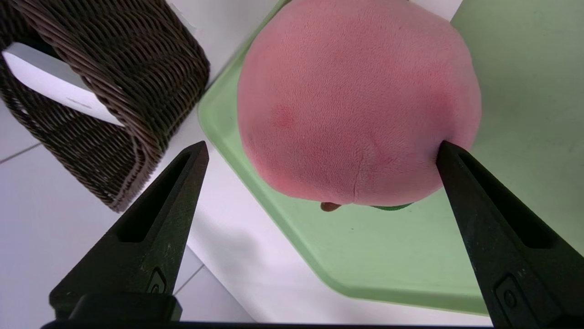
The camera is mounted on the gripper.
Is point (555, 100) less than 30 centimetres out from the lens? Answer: Yes.
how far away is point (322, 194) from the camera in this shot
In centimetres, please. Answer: 14.2
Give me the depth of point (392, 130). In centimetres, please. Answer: 12.1
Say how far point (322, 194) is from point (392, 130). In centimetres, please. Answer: 4.4
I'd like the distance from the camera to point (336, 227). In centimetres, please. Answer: 29.3
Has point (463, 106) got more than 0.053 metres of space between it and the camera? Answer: Yes.
